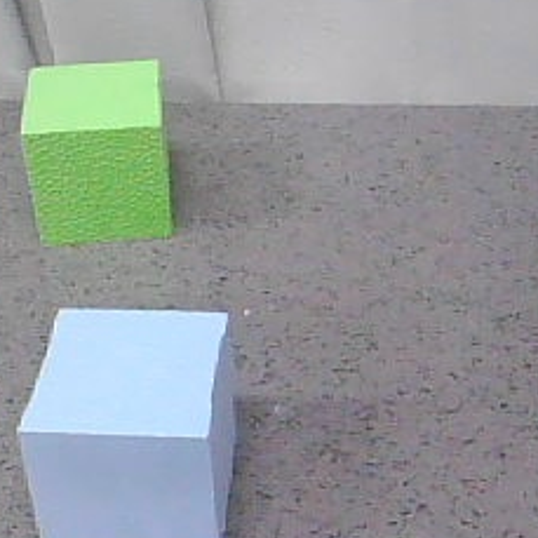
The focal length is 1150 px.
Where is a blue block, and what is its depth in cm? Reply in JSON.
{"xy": [128, 421], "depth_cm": 35.6}
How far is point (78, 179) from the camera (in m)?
0.51
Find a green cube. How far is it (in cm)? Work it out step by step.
Pixel: (92, 116)
Edges: (88, 65), (102, 240)
Size in the image = sqrt((102 - 88)^2 + (240 - 65)^2) = 176 px
Actual size: about 8.3 cm
Depth = focal length * actual size / size in the image = 1150 * 8.3 / 176 = 54.2 cm
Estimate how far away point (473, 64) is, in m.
0.62
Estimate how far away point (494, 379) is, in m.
0.46
